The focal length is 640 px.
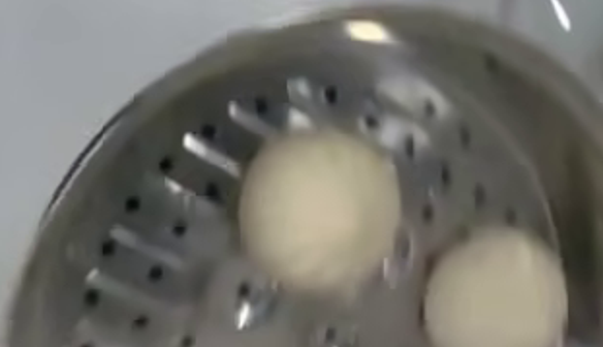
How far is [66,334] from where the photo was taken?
0.278 meters

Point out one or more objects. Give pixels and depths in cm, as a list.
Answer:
- perforated floor (190, 274): 29.4 cm

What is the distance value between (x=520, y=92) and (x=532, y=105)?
0.010 meters

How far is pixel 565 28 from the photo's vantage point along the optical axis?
52.8 centimetres

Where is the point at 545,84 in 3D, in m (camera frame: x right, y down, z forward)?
(0.107, -0.039, 0.286)

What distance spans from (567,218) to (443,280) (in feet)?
0.236

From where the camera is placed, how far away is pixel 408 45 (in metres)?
0.295

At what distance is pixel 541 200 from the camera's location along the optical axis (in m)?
0.334

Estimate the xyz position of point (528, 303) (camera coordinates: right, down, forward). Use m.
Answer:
(0.110, 0.063, 0.306)

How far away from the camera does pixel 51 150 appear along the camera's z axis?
0.413m

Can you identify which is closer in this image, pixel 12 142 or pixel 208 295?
pixel 208 295

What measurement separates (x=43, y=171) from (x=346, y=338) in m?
0.226

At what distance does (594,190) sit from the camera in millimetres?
307

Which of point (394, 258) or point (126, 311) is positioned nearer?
point (126, 311)

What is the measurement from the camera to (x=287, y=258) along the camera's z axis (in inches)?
10.62

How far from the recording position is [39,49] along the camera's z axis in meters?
0.409

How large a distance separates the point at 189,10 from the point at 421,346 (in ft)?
0.869

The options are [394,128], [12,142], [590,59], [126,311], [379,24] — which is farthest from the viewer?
[590,59]
